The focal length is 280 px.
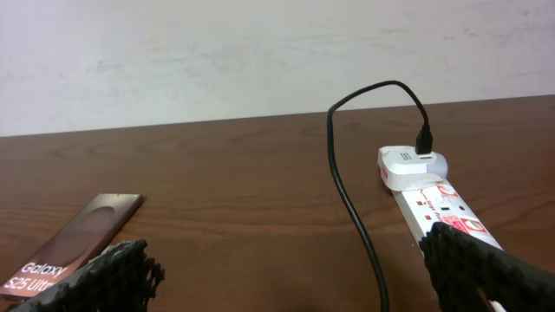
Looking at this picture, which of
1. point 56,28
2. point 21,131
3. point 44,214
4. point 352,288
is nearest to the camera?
point 352,288

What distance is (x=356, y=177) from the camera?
403 millimetres

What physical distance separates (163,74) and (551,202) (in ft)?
2.161

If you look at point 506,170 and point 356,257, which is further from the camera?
point 506,170

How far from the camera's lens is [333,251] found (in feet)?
0.978

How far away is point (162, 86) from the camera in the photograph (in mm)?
607

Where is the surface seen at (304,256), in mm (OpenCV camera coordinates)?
(32, 107, 298)

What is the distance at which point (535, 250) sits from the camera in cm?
27.1

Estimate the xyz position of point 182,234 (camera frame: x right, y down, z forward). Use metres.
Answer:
(-0.113, 0.097, 0.344)

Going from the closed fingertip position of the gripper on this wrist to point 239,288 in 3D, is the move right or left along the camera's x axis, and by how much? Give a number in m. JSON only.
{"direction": "left", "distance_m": 0.034}

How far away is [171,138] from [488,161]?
556mm

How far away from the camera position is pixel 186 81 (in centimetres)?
59.8

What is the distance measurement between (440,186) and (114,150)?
0.571m

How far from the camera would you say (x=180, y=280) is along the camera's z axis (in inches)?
11.35

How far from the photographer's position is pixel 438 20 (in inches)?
20.01

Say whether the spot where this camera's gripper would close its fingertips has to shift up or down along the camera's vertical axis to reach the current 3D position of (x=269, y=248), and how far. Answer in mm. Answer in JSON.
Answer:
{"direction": "down", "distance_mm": 69}

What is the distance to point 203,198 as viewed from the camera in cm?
40.3

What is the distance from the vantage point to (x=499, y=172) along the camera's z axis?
14.81 inches

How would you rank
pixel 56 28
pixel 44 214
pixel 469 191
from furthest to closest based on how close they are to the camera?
pixel 56 28, pixel 44 214, pixel 469 191

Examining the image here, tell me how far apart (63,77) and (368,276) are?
71.2 cm

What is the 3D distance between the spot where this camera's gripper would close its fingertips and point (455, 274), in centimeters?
5.3

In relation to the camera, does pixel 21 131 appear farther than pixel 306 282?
Yes

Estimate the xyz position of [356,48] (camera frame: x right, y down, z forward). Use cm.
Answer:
(15.8, -20.5, 54.3)

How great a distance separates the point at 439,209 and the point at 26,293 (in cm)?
43.8

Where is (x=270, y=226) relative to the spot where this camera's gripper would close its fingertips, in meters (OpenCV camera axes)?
(-0.006, 0.052, 0.244)

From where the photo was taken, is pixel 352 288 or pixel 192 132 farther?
pixel 192 132

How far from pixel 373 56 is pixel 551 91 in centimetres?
36.8
